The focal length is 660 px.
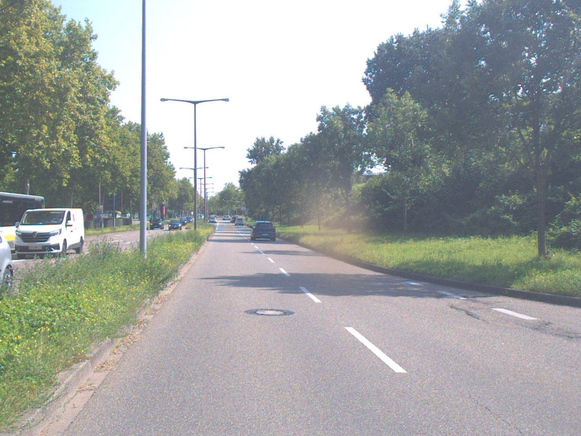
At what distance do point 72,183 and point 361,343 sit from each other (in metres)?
60.6

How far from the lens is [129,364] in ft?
22.4

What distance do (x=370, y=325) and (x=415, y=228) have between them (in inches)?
1210

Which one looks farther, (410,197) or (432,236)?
(410,197)

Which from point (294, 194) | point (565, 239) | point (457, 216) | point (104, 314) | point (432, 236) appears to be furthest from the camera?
point (294, 194)

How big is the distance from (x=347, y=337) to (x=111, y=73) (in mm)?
43676

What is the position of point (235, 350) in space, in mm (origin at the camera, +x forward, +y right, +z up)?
(7701, -647, -1475)

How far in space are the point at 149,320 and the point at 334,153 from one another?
38.9 meters

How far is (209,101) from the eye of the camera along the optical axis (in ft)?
166

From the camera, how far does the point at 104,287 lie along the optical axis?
1040cm

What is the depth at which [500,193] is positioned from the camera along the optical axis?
3252cm

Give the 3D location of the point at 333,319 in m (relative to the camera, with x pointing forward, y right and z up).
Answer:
(10.45, 0.67, -1.53)

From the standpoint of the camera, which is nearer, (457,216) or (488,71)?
(488,71)

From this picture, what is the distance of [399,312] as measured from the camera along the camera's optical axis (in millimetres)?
11240

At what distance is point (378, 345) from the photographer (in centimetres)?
828

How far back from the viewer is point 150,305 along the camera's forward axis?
10.4m

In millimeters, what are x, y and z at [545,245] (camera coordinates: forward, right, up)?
(19602, 7407, -767)

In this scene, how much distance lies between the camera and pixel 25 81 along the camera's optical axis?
1231 inches

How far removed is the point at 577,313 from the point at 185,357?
766cm

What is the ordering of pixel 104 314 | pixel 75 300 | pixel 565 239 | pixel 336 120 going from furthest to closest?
pixel 336 120 > pixel 565 239 > pixel 104 314 > pixel 75 300

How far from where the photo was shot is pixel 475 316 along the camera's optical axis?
1127 centimetres

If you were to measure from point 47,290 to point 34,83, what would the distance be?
24.0 metres
